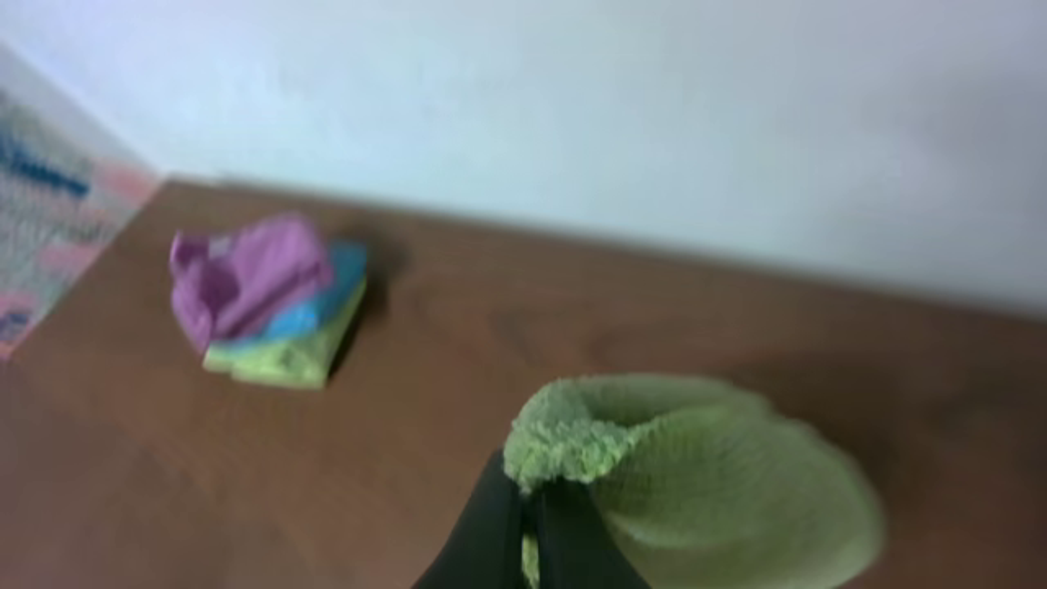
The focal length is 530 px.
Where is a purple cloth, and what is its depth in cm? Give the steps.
Pixel: (252, 270)
Opposite edges: (172, 299), (324, 248)
Span in the image = √((324 - 172)² + (299 - 248)²) = 160 px
True span ≈ 15.5 cm
Depth = focal length · true span / span in the image = 530 · 15.5 / 160 = 51.3 cm
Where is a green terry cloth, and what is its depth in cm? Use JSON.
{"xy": [282, 362], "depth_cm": 52.6}
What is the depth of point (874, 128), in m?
0.333
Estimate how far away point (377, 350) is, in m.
0.534
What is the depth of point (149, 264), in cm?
76.2
